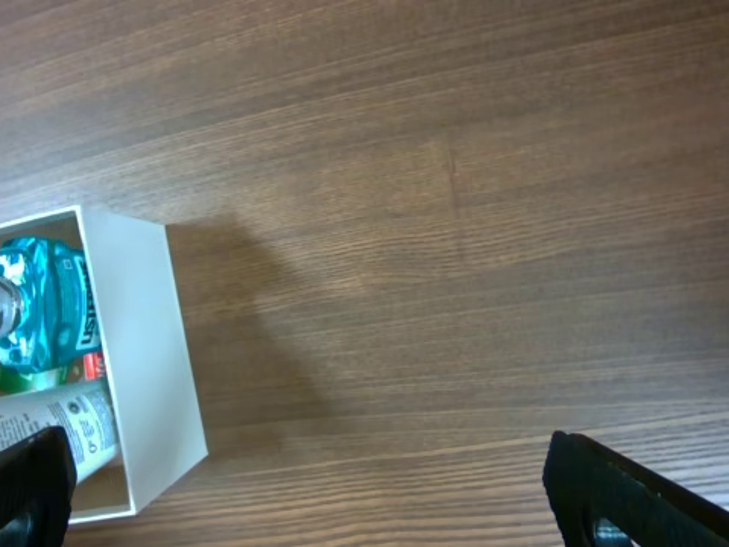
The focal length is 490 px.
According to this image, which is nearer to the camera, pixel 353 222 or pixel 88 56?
pixel 353 222

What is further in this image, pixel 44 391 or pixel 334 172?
pixel 334 172

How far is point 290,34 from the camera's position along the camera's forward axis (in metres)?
0.376

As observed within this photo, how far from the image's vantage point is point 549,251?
354 mm

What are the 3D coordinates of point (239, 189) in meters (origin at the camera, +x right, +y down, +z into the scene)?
(-0.098, -0.066, 0.377)

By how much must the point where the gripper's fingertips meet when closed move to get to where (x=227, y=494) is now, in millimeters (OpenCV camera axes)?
(-98, 136, 277)

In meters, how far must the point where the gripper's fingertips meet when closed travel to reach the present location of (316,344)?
0.275

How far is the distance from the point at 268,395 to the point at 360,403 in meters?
0.071

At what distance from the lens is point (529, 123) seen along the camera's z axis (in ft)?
1.172

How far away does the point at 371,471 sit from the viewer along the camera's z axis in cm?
36.1

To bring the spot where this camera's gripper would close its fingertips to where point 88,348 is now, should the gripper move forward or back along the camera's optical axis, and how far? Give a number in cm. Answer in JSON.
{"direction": "forward", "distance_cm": 19.1}

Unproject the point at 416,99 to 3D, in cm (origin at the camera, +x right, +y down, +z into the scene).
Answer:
(3.8, -12.8, 36.6)

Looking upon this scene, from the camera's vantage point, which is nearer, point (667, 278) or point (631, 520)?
point (631, 520)

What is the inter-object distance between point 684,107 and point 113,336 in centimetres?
40.0

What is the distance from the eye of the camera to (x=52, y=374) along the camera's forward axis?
294 mm

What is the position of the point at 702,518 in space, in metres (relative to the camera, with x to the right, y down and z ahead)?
(0.042, 0.031, 0.065)

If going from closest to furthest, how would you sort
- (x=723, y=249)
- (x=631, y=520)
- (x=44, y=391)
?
(x=631, y=520)
(x=44, y=391)
(x=723, y=249)

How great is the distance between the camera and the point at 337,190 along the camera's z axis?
36.9 centimetres

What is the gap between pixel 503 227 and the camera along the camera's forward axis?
0.357 metres

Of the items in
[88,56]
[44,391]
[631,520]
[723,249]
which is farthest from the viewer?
[88,56]

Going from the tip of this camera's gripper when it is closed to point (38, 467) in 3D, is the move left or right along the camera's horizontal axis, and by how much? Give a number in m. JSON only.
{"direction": "left", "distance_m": 0.046}

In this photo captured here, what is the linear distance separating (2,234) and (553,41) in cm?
39.6

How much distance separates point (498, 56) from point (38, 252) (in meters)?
0.327

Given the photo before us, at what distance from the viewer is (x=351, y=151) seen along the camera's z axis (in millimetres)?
369

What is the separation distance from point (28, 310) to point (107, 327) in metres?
0.045

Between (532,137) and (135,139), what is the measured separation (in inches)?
12.05

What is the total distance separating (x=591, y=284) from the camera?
35.0 cm
